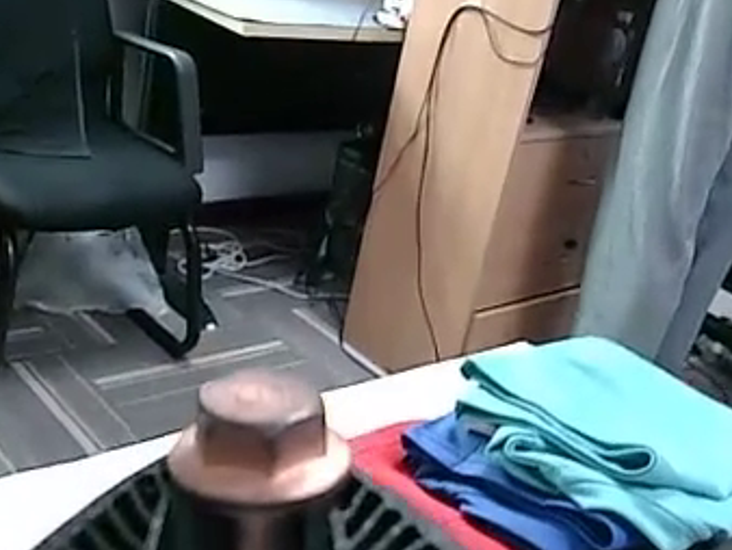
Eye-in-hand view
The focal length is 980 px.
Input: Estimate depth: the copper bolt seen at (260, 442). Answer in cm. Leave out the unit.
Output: 11.6
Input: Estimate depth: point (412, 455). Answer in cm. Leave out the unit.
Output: 56.3
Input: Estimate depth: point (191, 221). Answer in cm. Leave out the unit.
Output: 174.0
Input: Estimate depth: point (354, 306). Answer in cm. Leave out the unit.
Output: 201.8
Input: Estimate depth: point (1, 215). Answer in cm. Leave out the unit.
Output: 150.0
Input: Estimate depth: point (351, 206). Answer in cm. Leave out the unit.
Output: 217.7
